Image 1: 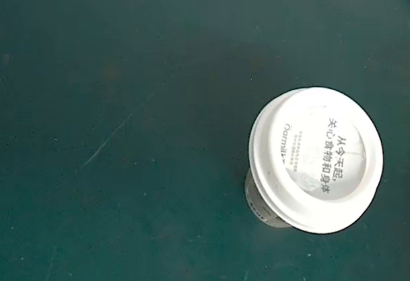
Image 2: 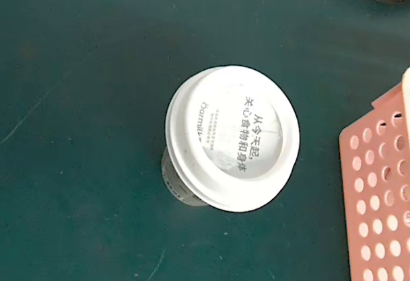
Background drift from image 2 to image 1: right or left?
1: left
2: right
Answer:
2
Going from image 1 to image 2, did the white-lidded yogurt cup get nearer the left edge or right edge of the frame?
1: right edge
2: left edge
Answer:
2
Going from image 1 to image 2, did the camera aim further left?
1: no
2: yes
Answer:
1
